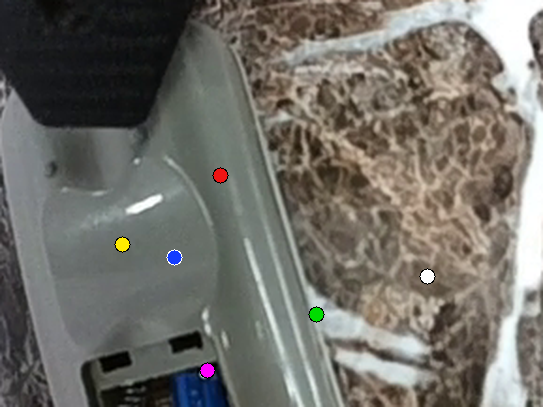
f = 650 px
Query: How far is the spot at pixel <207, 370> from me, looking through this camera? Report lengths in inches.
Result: About 3.8 inches
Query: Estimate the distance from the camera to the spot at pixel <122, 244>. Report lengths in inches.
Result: About 4.0 inches
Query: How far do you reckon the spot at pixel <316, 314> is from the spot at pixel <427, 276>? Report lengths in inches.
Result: About 0.8 inches
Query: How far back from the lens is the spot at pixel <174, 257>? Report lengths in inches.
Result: About 3.9 inches
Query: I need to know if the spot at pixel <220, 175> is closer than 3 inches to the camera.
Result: No
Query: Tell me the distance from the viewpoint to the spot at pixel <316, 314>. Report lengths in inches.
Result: About 4.5 inches
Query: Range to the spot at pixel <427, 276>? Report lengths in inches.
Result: About 4.4 inches
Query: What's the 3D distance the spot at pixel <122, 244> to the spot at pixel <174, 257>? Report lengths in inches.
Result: About 0.3 inches
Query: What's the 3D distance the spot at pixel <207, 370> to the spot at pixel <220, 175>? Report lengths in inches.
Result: About 1.2 inches
